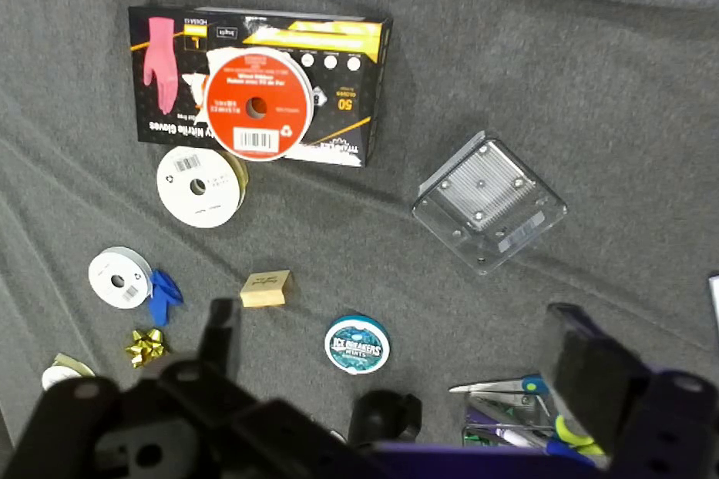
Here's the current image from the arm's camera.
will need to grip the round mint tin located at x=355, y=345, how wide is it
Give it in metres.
Maybe 0.078 m.
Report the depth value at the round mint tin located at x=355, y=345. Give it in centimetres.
It's roughly 69.1 cm from the lens.
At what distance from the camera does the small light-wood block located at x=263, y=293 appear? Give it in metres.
0.649 m.
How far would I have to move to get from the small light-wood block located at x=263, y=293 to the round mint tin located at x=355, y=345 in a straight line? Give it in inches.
It's about 5.3 in.
